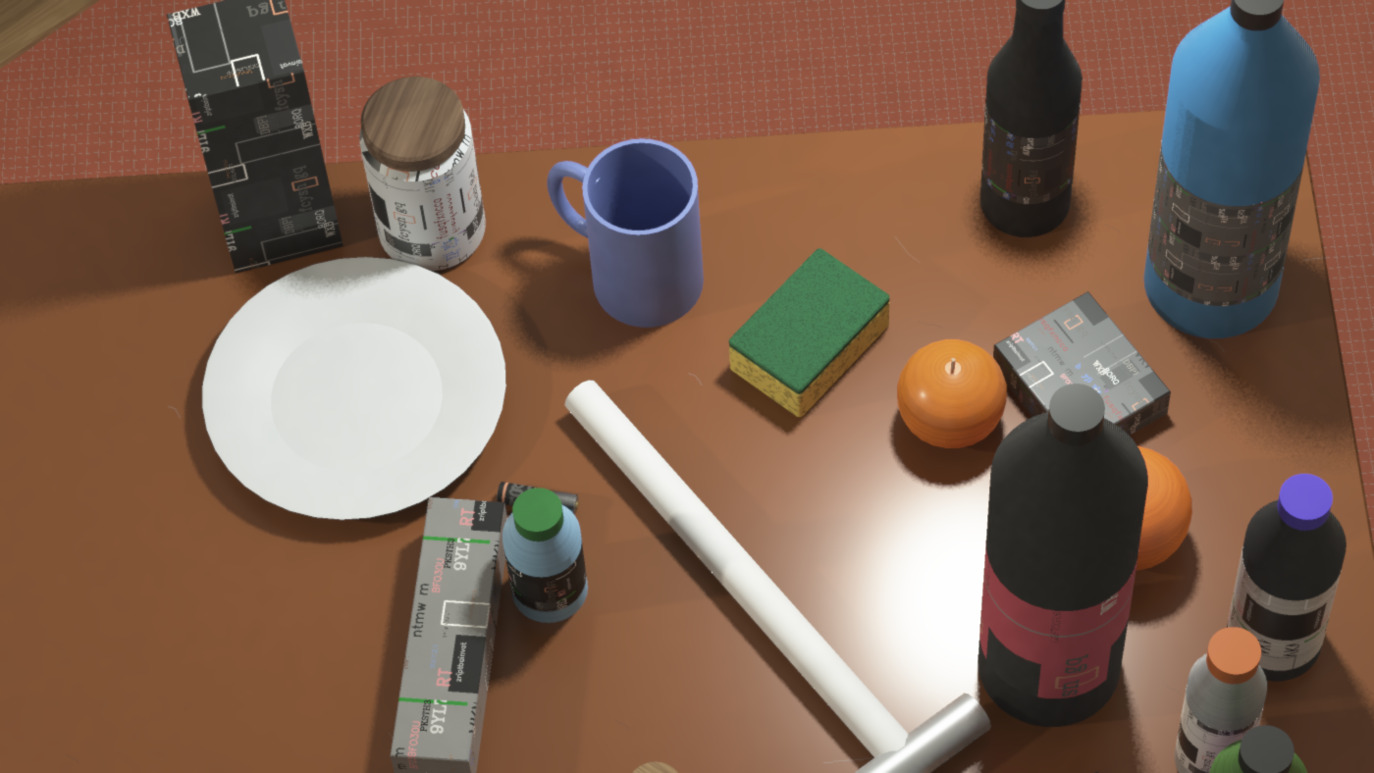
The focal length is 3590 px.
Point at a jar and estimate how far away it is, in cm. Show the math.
Pixel: (422, 173)
Opposite edges: (368, 182), (476, 165)
Span in the image = sqrt((476 - 368)^2 + (182 - 165)^2) = 109 px
Real span: about 7.0 cm
Distance = focal length * real span / span in the image = 3590 * 7.0 / 109 = 230.6 cm
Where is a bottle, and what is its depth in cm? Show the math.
Pixel: (1030, 124)
Opposite edges: (984, 114), (1078, 121)
Span in the image = sqrt((1078 - 984)^2 + (121 - 114)^2) = 94 px
Real span: about 5.9 cm
Distance = focal length * real span / span in the image = 3590 * 5.9 / 94 = 225.3 cm
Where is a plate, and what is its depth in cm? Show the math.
Pixel: (353, 387)
Opposite edges: (203, 387), (504, 387)
Span in the image = 504 - 203 = 301 px
Real span: about 19.4 cm
Distance = focal length * real span / span in the image = 3590 * 19.4 / 301 = 231.4 cm
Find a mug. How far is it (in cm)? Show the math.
Pixel: (638, 200)
Opposite edges: (610, 147), (667, 323)
Span in the image = sqrt((667 - 610)^2 + (323 - 147)^2) = 185 px
Real span: about 12.6 cm
Distance = focal length * real span / span in the image = 3590 * 12.6 / 185 = 244.5 cm
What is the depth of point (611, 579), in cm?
224.6
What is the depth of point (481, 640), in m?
2.185
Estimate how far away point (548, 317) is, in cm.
234.6
